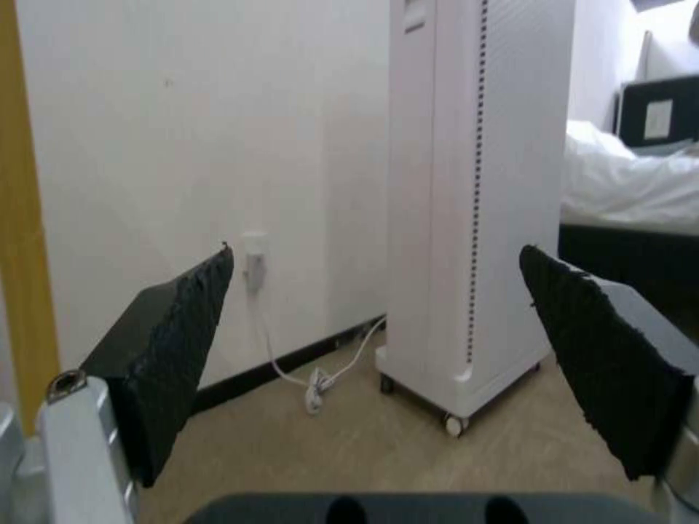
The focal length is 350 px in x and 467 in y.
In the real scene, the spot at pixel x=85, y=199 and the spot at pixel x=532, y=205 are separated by 1.16 metres, point to point.
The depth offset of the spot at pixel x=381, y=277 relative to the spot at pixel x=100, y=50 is 0.69 metres.
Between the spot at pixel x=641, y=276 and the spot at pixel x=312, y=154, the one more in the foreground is the spot at pixel x=312, y=154.
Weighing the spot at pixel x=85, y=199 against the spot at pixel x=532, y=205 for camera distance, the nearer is the spot at pixel x=85, y=199.
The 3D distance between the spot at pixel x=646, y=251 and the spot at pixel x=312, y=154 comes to 1.44 metres.
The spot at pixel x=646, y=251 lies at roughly 1.50 metres from the camera.
